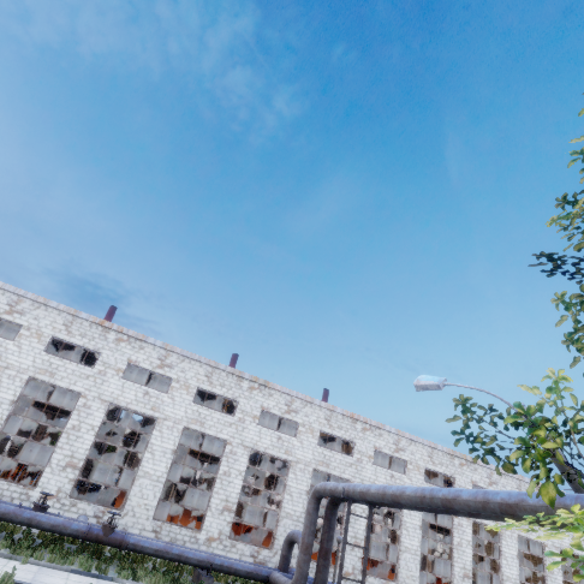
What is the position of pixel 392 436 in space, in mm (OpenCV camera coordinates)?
(7339, 10921, 28463)

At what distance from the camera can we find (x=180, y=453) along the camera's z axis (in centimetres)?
3813

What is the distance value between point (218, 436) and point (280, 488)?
141ft

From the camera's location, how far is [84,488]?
3339cm

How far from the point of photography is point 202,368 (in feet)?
80.2

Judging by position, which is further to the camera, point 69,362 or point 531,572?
point 531,572

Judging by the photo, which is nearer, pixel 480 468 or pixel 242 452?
pixel 242 452

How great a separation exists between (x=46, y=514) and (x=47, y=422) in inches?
889

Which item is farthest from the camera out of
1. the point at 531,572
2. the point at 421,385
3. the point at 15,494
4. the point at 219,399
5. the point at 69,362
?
the point at 531,572

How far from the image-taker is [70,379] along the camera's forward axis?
68.5 feet

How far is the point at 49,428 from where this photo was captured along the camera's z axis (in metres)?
34.1

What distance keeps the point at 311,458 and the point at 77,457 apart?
14.2 meters

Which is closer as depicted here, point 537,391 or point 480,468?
point 537,391

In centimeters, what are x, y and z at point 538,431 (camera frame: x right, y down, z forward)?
(243, 141, 389)

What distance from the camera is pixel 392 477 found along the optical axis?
2709 cm

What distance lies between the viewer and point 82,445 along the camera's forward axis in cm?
1982

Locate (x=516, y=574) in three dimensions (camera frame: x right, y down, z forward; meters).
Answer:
(16.35, 20.96, 28.18)

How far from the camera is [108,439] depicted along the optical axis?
120 feet

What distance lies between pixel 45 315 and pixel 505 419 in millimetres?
24378

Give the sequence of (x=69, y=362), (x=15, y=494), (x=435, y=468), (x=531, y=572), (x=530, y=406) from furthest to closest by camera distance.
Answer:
(x=531, y=572) → (x=435, y=468) → (x=69, y=362) → (x=15, y=494) → (x=530, y=406)

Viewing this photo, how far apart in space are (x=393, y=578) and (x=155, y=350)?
23.6 meters

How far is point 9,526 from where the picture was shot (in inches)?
633

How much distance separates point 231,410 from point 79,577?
2358 centimetres
